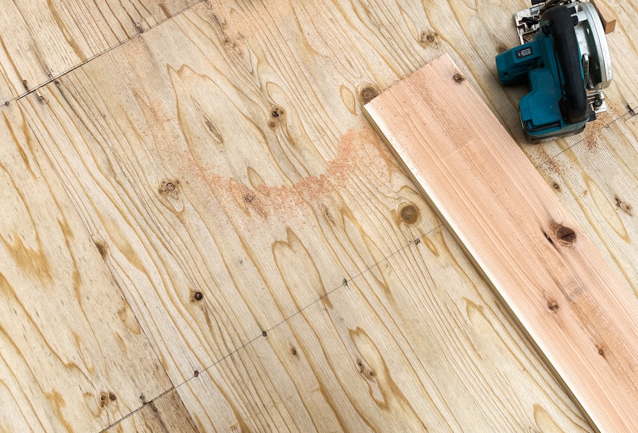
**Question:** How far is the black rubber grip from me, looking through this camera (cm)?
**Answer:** 108.9cm

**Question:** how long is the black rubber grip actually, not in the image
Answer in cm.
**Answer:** 19.5cm

